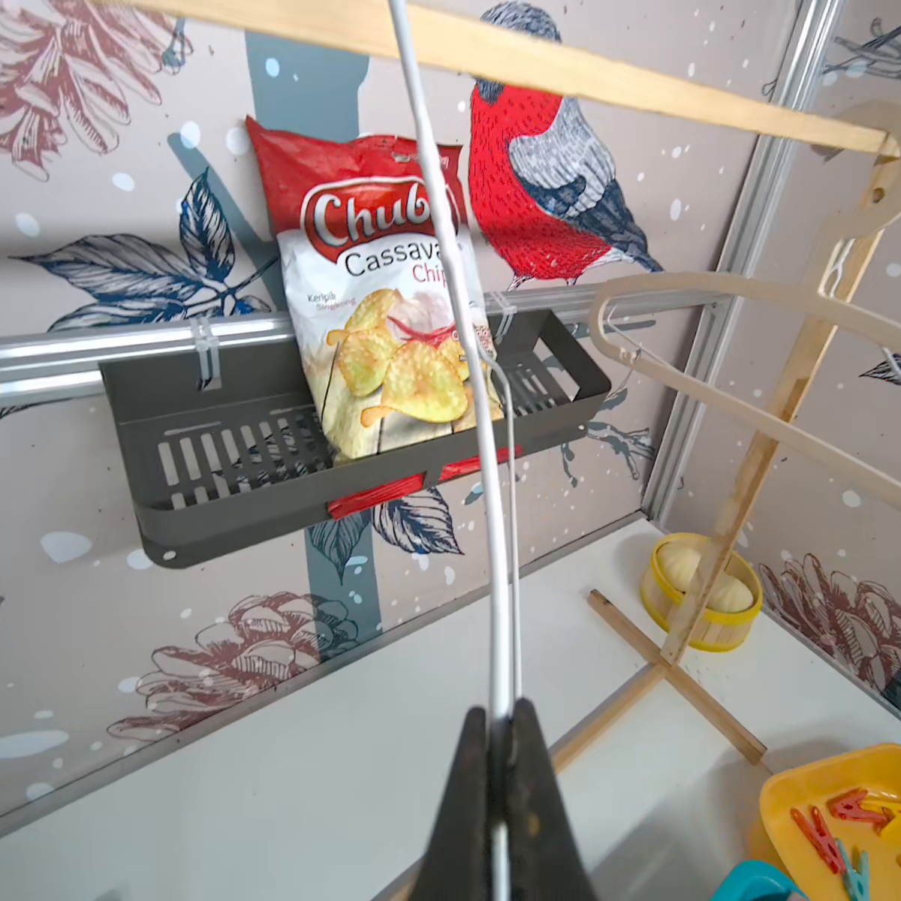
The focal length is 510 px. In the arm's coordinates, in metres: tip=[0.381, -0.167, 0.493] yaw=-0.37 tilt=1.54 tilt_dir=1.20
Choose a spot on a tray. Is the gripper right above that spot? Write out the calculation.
Tray: at (233, 477)
Where the gripper would land: (489, 727)
Error right in the picture ≈ -0.170 m
Error up in the picture ≈ 0.248 m
Picture right, in the arm's axes = (cos(yaw), sin(yaw)) = (cos(-0.37), sin(-0.37)) = (0.932, -0.362)
Picture up, in the arm's axes = (-sin(yaw), cos(yaw)) = (0.362, 0.932)
Move = error right × picture right + error up × picture up = -0.170 × (0.932, -0.362) + 0.248 × (0.362, 0.932) = (-0.069, 0.293) m
Target = tip + move = (0.381, -0.167) + (-0.069, 0.293) = (0.312, 0.126) m
Distance to move = √((-0.069)² + 0.293²) = 0.301 m
Lined up (within 0.02 m)? 0.301 ≥ 0.02, so no
